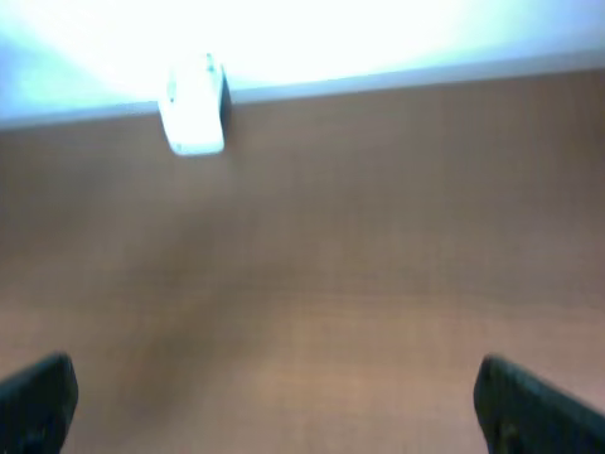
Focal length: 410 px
In camera coordinates, the surface at 327,355 has a depth of 15 in.
In camera coordinates, the surface at 28,213 has a depth of 23 in.
In camera coordinates, the surface at 42,133 has a depth of 29 in.
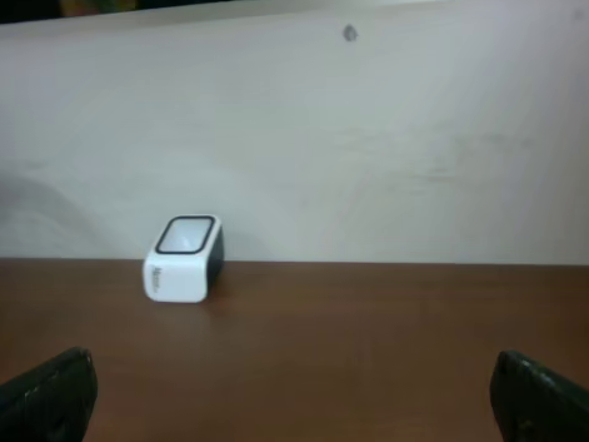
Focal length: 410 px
In camera coordinates, the surface at 423,293 has a depth of 22 in.
In camera coordinates, the surface at 368,203 has a depth of 24 in.
In camera coordinates, the surface at 78,283 has a depth of 25 in.
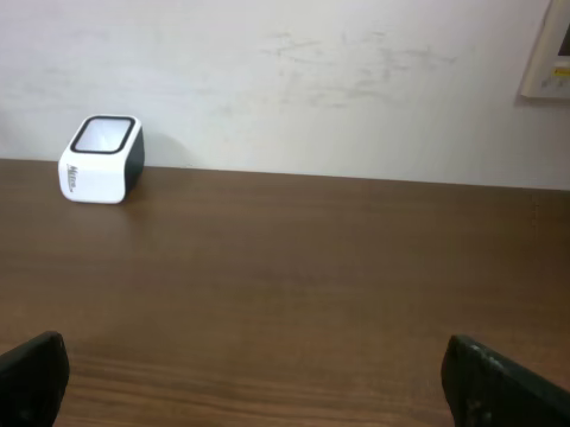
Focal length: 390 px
In camera coordinates, the surface at 371,293 has a depth of 15 in.
In camera coordinates, the surface at 215,359 has a depth of 12 in.
In camera coordinates, the surface at 422,311 has a depth of 15 in.
